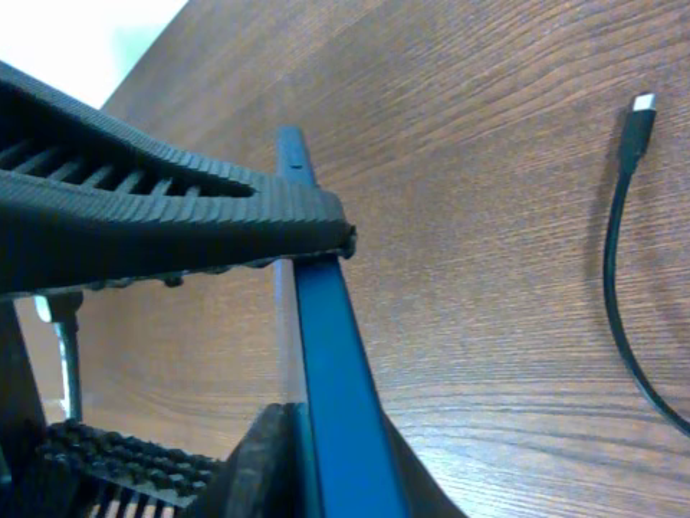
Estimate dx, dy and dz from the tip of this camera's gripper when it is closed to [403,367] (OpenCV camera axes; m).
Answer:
(0.038, 0.030, 0.186)

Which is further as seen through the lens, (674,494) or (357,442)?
(674,494)

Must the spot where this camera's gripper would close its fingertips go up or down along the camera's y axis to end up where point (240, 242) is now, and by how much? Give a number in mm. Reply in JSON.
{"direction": "up", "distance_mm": 37}

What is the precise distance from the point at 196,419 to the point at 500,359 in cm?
33.7

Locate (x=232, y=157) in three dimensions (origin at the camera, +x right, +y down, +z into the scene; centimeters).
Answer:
(-10.2, -9.1, 41.6)

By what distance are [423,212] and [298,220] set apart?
0.211 metres

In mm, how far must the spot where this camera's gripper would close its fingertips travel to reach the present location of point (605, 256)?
160

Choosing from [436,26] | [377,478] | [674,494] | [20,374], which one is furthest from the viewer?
[436,26]

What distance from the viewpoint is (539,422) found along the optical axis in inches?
8.85

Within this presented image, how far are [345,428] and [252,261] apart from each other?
0.029m

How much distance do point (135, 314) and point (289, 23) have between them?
0.393 meters

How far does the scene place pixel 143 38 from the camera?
20.51 inches

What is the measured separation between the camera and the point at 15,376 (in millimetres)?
113

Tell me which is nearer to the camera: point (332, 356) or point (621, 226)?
point (332, 356)

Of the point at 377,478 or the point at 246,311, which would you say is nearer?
the point at 377,478

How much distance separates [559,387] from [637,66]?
0.143 meters

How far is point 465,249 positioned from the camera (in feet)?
0.829

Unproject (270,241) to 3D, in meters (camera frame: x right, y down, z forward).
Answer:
(-0.011, -0.003, 0.067)

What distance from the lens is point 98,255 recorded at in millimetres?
55

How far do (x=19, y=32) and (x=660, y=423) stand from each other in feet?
2.104

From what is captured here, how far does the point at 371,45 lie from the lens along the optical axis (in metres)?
0.300

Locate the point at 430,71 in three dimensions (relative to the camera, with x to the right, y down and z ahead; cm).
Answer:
(4.9, -10.8, 26.9)

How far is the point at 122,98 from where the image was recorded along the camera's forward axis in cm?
60.3

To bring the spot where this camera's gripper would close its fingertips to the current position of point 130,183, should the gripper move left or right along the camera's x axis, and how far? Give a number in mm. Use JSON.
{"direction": "left", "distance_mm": 30}

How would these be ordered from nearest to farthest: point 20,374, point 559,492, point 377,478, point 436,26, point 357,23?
point 377,478 → point 20,374 → point 559,492 → point 436,26 → point 357,23

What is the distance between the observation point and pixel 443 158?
0.861 ft

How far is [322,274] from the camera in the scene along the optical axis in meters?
0.098
